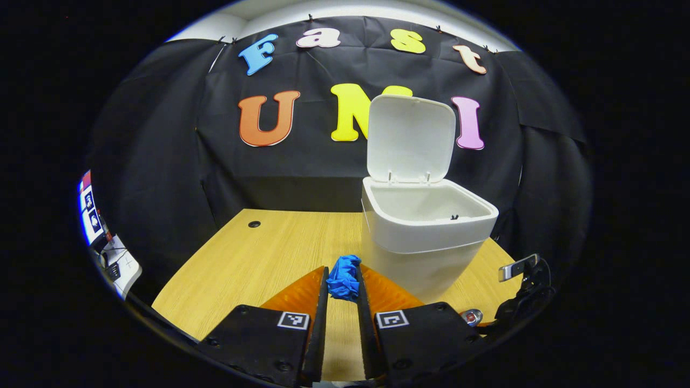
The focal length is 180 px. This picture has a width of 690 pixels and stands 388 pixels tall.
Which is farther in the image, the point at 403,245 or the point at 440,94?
the point at 440,94

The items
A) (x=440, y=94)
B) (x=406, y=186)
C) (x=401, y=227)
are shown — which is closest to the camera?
(x=401, y=227)

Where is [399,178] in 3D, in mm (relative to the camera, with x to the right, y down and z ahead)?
(106, -33, 321)

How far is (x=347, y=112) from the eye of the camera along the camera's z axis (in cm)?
62.4

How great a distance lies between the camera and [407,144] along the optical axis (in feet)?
0.957

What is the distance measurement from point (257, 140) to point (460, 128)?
0.889 metres

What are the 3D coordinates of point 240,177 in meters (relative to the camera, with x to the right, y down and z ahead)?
(-0.481, -0.090, 0.690)

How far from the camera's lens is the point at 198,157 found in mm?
600

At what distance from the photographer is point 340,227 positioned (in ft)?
2.111

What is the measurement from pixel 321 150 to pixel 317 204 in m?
0.268

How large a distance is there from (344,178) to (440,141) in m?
0.483

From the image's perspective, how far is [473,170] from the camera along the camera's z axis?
62.5 cm

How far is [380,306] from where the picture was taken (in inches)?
2.91

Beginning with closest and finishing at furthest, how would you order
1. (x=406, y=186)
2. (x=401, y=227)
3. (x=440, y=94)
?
(x=401, y=227) → (x=406, y=186) → (x=440, y=94)

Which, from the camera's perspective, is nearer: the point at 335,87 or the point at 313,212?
the point at 335,87

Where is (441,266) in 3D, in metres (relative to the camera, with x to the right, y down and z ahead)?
(0.135, 0.115, 0.195)

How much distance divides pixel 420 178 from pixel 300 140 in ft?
1.718

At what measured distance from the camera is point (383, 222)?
17.3cm

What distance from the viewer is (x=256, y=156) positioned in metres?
0.666

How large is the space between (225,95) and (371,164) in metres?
0.794

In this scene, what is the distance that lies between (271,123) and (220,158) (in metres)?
0.314

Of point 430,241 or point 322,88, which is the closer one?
point 430,241

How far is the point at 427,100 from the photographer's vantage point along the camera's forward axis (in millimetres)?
243
